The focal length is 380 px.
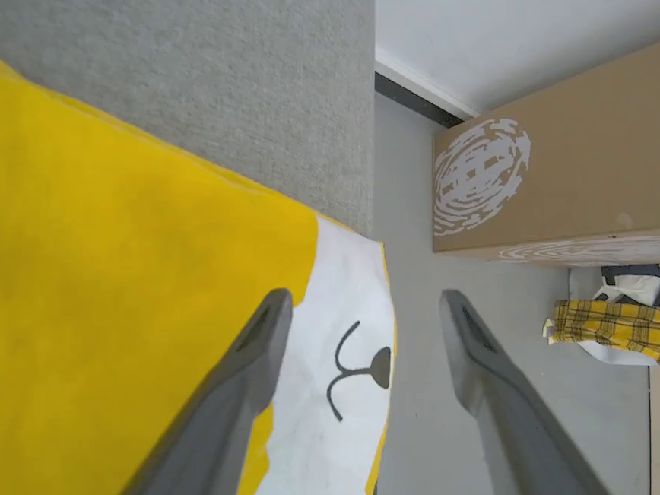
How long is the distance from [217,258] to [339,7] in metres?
0.15

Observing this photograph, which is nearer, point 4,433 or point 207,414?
point 207,414

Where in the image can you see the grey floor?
(429, 436)

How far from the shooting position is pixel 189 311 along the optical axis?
0.13m

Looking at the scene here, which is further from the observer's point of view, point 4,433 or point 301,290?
point 301,290

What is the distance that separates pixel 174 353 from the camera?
4.92 inches

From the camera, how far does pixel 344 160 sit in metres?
0.18

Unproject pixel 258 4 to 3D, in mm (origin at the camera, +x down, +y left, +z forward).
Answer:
(-105, 30, 174)

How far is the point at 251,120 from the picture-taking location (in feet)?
0.52

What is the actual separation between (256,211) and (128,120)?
1.91 inches

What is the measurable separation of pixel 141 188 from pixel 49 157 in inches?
0.93

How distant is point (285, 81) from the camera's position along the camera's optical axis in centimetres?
17.2

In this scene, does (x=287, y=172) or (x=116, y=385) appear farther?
(x=287, y=172)

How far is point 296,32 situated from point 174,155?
0.09m

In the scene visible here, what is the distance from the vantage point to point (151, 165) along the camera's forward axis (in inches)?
5.01

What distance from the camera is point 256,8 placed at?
0.565 ft

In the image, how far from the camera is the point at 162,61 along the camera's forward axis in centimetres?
14.2

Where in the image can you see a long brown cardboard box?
[642, 154]

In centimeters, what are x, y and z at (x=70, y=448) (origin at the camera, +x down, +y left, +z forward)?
(5.6, 7.2, 10.5)

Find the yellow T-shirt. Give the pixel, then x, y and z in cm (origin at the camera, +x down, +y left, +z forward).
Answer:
[72,245], at (0.0, 7.2, 11.3)
